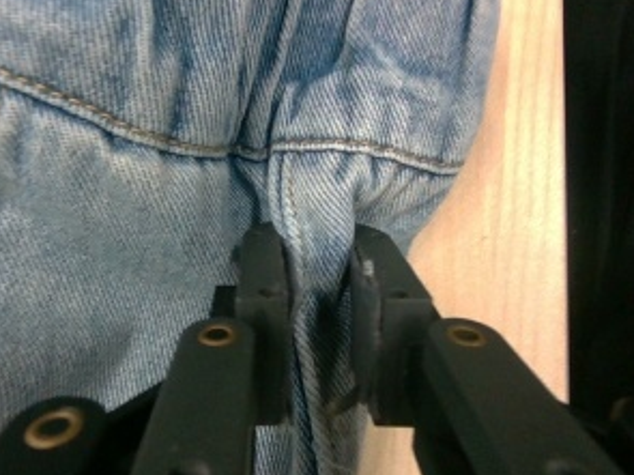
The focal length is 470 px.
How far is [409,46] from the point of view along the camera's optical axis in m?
0.108

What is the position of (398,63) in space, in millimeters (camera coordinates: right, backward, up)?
(18, -108, 40)

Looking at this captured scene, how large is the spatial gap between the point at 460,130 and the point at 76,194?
9.2cm

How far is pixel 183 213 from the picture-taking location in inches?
4.00

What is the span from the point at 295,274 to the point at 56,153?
0.195 feet

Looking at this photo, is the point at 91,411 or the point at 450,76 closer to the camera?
the point at 91,411

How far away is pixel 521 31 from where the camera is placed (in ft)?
0.493

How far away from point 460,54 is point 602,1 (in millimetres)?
117

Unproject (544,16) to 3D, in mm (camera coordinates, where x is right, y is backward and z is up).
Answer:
(71, -151, 70)

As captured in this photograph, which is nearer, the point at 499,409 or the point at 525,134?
the point at 499,409

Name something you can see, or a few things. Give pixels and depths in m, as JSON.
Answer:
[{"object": "denim garment", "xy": [89, 188], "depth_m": 0.099}]

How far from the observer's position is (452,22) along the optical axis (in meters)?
0.110

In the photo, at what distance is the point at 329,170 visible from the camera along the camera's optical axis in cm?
9.9

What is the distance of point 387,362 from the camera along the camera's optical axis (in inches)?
3.07

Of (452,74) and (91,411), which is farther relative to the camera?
(452,74)

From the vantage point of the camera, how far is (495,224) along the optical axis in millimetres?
136

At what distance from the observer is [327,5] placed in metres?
0.105

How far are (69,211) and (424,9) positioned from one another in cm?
9.2
